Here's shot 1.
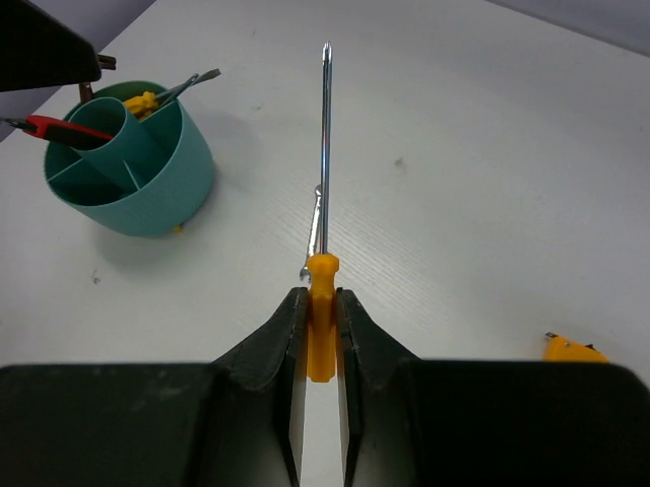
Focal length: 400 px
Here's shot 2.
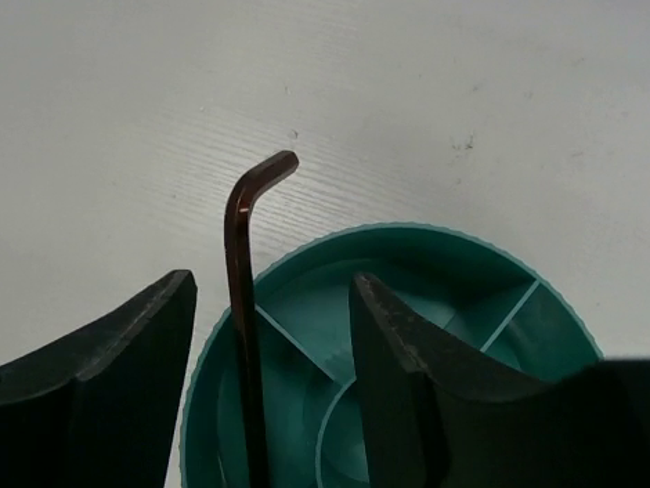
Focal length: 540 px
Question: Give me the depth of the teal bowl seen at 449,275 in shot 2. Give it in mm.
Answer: 221

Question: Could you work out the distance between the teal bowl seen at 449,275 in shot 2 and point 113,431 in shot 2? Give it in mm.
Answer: 163

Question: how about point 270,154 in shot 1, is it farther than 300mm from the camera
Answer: Yes

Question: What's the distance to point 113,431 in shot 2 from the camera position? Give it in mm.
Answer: 82

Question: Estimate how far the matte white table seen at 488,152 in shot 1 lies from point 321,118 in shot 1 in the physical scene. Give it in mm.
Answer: 191

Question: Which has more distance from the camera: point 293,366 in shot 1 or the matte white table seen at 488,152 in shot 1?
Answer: matte white table seen at 488,152 in shot 1

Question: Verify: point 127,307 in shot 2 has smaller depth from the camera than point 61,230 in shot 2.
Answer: Yes

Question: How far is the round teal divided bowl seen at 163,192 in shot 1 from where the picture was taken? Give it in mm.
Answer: 373

